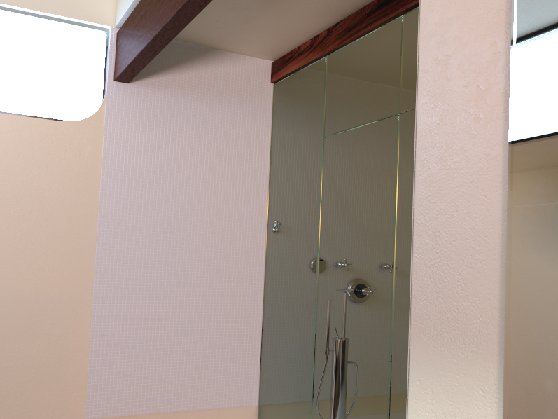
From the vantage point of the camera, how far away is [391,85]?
2987 mm

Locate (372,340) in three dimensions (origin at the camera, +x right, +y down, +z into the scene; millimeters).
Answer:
(447, 622, 2921)

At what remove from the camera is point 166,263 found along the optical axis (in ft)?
12.2

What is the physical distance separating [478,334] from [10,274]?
2963mm

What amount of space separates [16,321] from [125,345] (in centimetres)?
61

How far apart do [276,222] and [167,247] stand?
694 mm

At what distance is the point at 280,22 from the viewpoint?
3.55m

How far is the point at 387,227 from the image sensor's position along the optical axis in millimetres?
2893

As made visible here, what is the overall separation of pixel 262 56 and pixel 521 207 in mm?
3417

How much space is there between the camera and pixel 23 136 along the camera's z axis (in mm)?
3434

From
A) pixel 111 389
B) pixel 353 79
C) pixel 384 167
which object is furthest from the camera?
pixel 111 389

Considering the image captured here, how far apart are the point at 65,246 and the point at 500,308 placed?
298 centimetres

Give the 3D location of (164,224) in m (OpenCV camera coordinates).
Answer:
(-0.68, 0.09, 3.74)

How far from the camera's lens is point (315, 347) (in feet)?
11.1

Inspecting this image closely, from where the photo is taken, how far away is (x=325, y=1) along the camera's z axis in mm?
3251

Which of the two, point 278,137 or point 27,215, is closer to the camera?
point 27,215

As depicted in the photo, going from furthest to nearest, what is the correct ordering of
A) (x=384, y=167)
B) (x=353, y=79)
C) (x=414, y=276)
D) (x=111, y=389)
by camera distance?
(x=111, y=389)
(x=353, y=79)
(x=384, y=167)
(x=414, y=276)

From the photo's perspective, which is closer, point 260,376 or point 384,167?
point 384,167

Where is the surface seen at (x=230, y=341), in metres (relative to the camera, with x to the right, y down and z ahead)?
(-0.30, 0.83, 3.89)

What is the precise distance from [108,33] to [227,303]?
5.80ft

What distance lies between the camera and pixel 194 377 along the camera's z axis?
3.77 metres

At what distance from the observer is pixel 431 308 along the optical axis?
105 cm

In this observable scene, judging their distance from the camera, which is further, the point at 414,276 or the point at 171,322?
the point at 171,322
